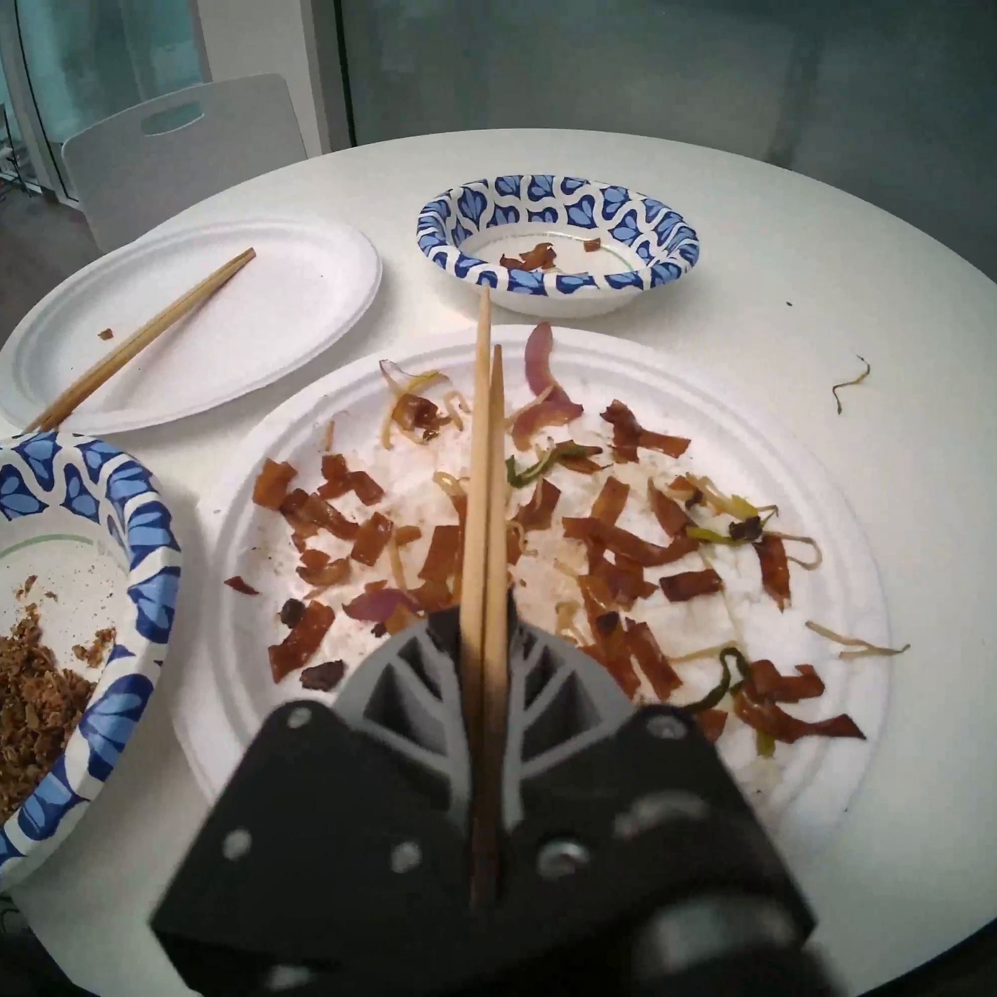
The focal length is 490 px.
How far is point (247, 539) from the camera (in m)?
0.181
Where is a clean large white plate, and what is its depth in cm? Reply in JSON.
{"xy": [309, 282], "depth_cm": 33.5}
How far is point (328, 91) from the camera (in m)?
0.953
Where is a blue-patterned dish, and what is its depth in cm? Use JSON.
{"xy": [479, 223], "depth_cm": 35.3}
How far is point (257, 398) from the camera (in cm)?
25.5
